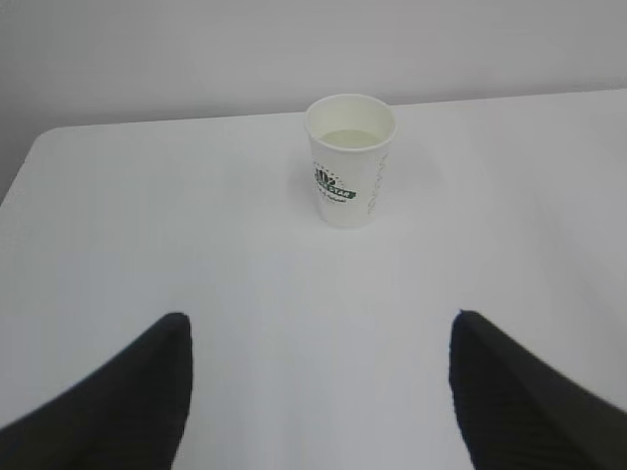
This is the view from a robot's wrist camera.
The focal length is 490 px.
Operator: distance from camera to point (201, 42) (metres)? Number only.
Robot: 0.599
Operator: What's farther from the viewpoint: point (502, 106) or point (417, 275)?
Robot: point (502, 106)
Operator: Need depth of point (505, 305) from the camera. (Unit: metres) Number only.
Robot: 0.435
Operator: Farther one, point (421, 113) or point (43, 240)?
Robot: point (421, 113)
Operator: Calculate the distance from point (417, 275) to point (201, 42). (Unit: metres) Number only.
Robot: 0.388
Operator: At what distance from the camera does point (169, 297) appear (metres)? Number only.
Robot: 0.449
